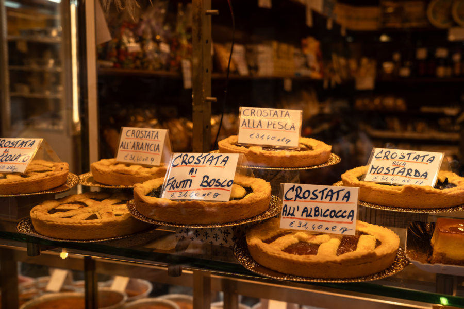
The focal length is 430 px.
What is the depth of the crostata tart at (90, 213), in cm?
104.1
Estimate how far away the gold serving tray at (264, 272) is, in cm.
85.0
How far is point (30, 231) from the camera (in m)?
1.061
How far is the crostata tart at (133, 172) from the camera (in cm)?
128.4
